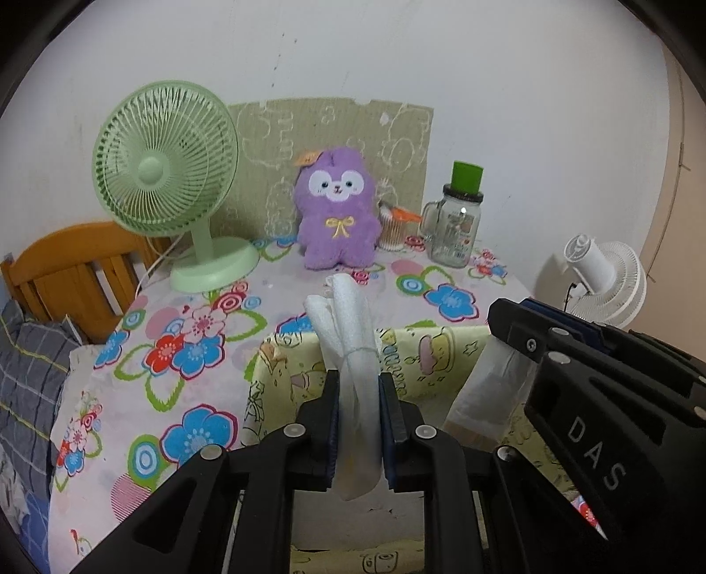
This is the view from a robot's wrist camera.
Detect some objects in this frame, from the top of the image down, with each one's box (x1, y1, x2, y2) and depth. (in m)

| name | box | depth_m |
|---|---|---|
| green desk fan | [93, 81, 259, 293] | 0.223 |
| purple plush toy | [294, 147, 381, 269] | 0.411 |
| glass mason jar mug | [420, 185, 483, 268] | 0.431 |
| cotton swab container | [377, 202, 421, 252] | 0.470 |
| yellow patterned box | [240, 325, 571, 574] | 0.215 |

